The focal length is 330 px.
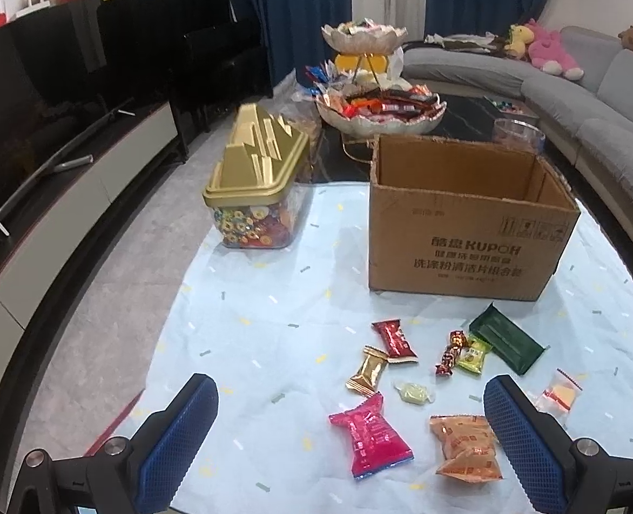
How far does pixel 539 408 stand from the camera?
0.264 m

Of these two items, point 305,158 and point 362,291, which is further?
point 305,158

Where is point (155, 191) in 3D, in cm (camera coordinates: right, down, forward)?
(-84.1, -34.7, 156.5)

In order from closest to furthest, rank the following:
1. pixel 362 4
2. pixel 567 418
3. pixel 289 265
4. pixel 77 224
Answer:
pixel 567 418 → pixel 289 265 → pixel 77 224 → pixel 362 4

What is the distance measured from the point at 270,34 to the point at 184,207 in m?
1.777

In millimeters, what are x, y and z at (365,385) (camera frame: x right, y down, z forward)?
(48, 128, 313)

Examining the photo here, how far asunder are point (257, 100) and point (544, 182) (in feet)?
8.537

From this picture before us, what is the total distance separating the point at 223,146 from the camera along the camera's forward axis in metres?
1.861

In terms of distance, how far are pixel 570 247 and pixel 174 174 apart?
70.54 inches

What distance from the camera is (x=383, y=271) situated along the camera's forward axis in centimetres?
38.3

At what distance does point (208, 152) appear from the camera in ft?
5.980

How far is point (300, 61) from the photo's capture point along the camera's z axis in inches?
93.51

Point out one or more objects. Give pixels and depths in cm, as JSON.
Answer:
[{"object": "light blue cloth", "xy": [267, 326], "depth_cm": 38.9}, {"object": "dark green packet", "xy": [506, 345], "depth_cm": 32.0}, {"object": "open cardboard box", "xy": [468, 235], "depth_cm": 32.1}, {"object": "tiered snack tray", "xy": [381, 106], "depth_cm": 60.9}, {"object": "gold-lidded candy tub", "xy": [256, 187], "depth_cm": 42.7}, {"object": "TV cabinet", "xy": [88, 203], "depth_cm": 105.6}]

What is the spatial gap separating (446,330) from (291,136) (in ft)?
1.219

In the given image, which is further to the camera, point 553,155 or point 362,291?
point 553,155

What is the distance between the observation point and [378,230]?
0.344 m

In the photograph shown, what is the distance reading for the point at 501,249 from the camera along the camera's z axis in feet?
1.053

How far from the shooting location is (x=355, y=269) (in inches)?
17.44
